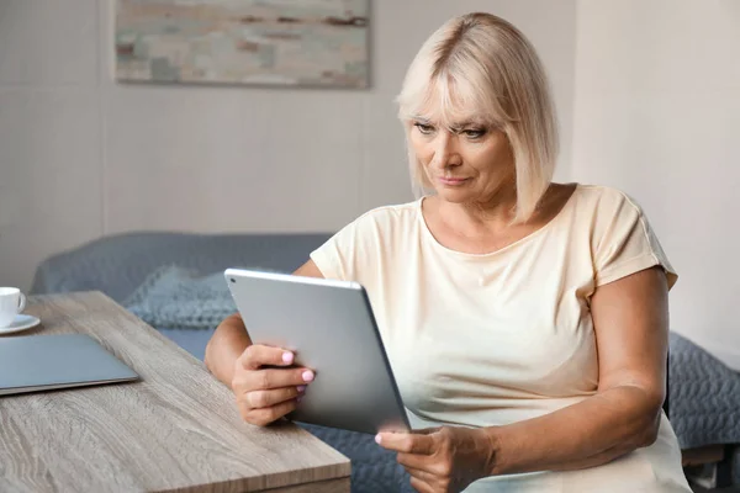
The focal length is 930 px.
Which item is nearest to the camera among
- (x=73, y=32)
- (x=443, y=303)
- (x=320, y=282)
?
(x=320, y=282)

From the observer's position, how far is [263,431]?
1.07 metres

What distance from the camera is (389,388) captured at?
3.36ft

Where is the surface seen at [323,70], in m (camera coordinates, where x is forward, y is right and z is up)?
(3.09, -0.15, 0.58)

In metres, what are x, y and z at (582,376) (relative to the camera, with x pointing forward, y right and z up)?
(1.33, 0.30, -0.18)

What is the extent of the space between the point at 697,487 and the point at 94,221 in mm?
1936

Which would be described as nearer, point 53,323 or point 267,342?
point 267,342

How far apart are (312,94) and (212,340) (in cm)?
188

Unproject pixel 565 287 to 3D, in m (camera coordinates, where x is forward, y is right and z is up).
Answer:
(1.36, 0.29, -0.06)

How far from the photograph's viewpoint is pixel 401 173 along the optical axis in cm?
328

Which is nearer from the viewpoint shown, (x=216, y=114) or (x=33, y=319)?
(x=33, y=319)

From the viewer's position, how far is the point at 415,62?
4.66 ft

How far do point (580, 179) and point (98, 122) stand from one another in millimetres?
1697

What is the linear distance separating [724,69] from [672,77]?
0.22 metres

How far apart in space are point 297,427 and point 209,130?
6.71ft

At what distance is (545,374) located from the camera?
1.33m

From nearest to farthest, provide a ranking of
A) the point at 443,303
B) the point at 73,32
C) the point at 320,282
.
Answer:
the point at 320,282, the point at 443,303, the point at 73,32

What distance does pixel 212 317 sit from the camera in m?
2.48

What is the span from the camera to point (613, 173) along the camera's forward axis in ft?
10.5

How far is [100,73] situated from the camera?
2.86m

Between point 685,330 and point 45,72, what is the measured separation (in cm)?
211

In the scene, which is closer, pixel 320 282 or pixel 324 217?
pixel 320 282

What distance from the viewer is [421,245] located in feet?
4.84
